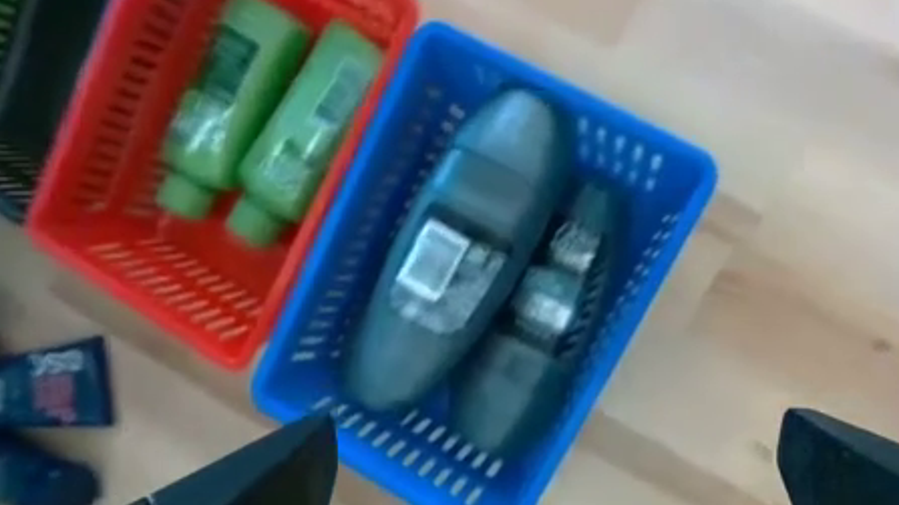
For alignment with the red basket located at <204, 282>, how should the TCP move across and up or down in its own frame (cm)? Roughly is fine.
Left 15 cm / down 2 cm
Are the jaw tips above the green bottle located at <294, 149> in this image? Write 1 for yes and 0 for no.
0
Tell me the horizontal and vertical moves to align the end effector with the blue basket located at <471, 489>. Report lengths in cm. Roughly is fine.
Left 3 cm / down 8 cm
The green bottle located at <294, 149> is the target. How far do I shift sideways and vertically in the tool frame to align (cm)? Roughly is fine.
Left 10 cm / up 4 cm
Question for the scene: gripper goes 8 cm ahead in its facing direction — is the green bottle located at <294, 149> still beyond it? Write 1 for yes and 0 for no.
1
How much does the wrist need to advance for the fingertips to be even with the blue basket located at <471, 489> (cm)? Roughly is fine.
11 cm
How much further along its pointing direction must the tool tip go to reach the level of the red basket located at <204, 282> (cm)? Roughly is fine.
18 cm
